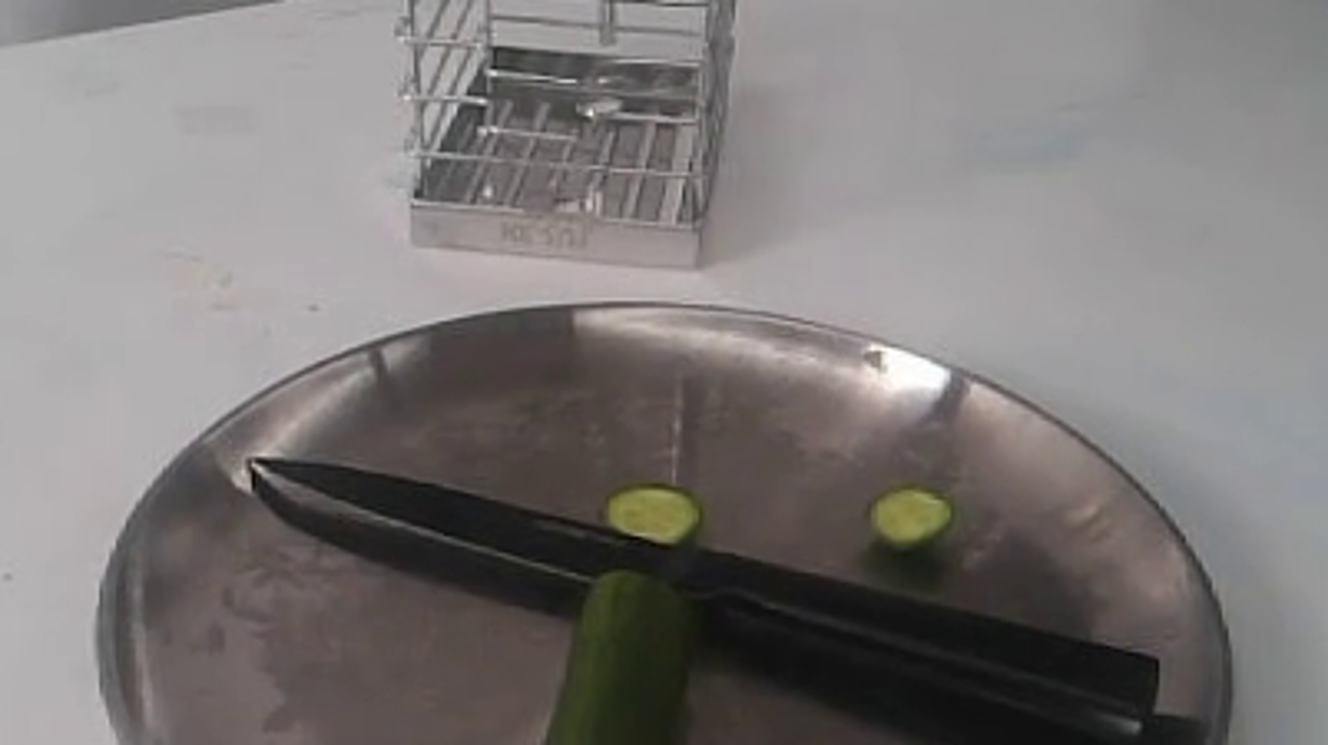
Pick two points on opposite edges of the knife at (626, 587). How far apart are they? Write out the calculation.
Actual size ≈ 22.1 cm
Edges: (265, 501), (1151, 712)
Apparent size = √((1151 − 265)² + (712 − 501)²) = 911 px
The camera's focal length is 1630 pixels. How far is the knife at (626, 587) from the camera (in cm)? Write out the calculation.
Distance = focal length × actual size ÷ apparent size = 1630 × 22.1 ÷ 911 = 39.5 cm
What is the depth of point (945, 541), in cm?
41.4
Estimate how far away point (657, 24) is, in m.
0.75
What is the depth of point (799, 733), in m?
0.36
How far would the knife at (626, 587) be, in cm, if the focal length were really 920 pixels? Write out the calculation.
Distance = focal length × actual size ÷ apparent size = 920 × 22.1 ÷ 911 = 22.3 cm
